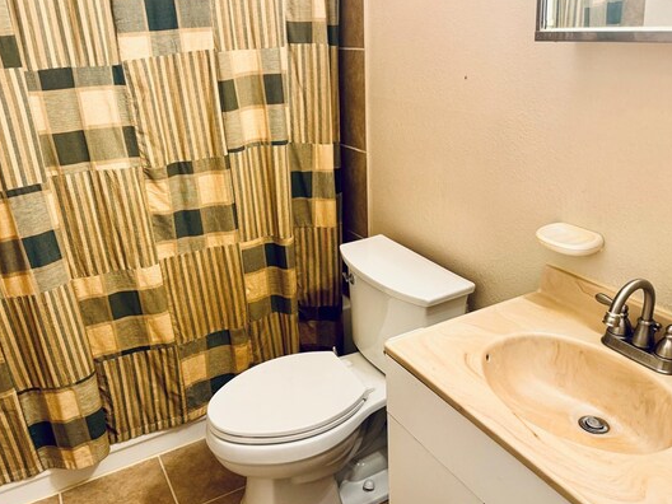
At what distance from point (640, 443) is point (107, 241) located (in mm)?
1468

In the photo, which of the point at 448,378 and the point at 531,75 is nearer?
the point at 448,378

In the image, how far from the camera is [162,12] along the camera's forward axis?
161 cm

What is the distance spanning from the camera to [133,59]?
161 cm

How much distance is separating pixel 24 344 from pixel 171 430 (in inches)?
24.8

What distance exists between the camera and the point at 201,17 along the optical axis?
166cm

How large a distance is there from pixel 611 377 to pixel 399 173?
93 centimetres

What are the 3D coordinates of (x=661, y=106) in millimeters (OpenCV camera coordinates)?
(611, -274, 1085)

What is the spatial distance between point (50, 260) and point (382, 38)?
1.19 metres

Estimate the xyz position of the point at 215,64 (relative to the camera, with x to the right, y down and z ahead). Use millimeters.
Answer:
(-361, -563, 1722)

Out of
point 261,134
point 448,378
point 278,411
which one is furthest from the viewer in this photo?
point 261,134

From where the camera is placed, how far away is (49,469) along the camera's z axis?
1.89m

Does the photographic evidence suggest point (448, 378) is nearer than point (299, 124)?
Yes

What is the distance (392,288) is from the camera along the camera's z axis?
1593 mm

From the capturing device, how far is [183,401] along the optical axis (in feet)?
6.65

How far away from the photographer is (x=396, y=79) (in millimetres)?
1763

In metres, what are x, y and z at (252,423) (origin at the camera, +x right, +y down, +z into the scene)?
(-0.22, 0.46, 1.54)

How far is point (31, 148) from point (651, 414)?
5.21ft

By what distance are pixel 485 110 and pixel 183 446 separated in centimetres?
159

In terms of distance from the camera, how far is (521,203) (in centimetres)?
143

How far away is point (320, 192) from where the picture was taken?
2031 millimetres

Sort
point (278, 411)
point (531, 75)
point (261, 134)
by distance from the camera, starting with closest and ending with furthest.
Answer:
point (531, 75), point (278, 411), point (261, 134)

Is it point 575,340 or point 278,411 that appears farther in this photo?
point 278,411
